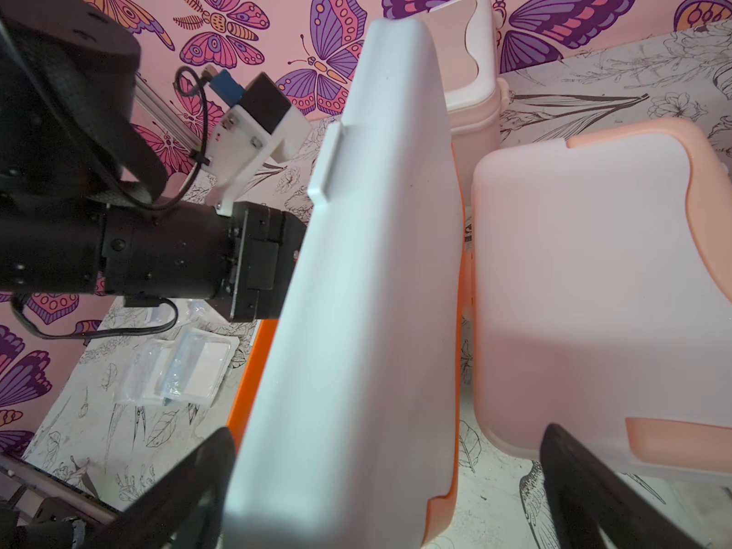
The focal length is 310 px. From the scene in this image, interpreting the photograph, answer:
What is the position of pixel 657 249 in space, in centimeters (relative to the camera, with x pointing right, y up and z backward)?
(16.8, 1.3, -16.7)

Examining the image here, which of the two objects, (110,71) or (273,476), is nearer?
(273,476)

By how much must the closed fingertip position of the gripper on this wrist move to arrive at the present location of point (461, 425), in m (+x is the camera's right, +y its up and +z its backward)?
(0.091, -0.093, -0.212)

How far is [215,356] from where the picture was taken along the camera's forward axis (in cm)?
49.1

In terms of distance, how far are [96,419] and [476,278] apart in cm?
65.0

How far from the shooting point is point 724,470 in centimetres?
12.6

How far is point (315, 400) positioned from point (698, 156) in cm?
26.3

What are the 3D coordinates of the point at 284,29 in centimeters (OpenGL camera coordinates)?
(-15.3, 43.4, -59.0)

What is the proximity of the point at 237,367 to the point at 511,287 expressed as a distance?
0.408 meters

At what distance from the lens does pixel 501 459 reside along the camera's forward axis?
28.4 cm

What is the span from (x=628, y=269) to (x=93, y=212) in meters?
0.287

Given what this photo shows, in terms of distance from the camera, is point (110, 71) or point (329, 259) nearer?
point (329, 259)

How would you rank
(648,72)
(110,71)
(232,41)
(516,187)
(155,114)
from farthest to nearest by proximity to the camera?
(155,114)
(232,41)
(648,72)
(516,187)
(110,71)

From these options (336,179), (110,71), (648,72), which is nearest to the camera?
(336,179)

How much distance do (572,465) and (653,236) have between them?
16.3 cm

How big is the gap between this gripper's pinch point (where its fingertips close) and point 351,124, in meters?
0.101

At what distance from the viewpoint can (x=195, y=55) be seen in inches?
26.90

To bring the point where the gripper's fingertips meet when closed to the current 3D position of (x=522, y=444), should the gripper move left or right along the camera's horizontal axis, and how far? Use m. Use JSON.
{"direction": "right", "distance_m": 0.078}

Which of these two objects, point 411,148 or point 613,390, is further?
point 613,390

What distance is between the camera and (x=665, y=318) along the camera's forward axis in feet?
0.498

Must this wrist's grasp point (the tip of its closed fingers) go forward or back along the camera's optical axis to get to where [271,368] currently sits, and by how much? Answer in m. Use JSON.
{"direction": "back", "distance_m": 0.017}

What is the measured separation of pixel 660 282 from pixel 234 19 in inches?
29.74

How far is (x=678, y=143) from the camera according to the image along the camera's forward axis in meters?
0.188

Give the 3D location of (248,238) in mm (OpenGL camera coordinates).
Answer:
(-69, 20, -187)

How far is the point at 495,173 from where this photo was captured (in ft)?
0.791

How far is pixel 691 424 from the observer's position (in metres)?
0.133

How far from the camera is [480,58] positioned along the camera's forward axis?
0.313 m
